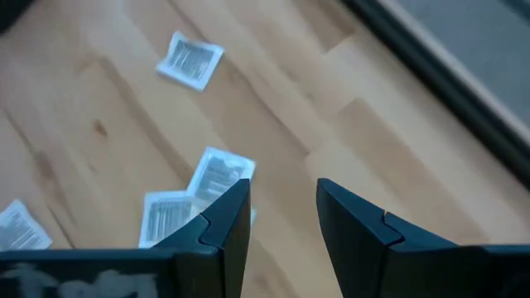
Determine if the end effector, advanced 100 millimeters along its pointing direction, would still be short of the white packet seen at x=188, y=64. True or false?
true
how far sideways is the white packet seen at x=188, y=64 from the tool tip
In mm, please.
88 left
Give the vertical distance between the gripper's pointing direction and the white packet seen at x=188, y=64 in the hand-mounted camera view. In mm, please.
37 up
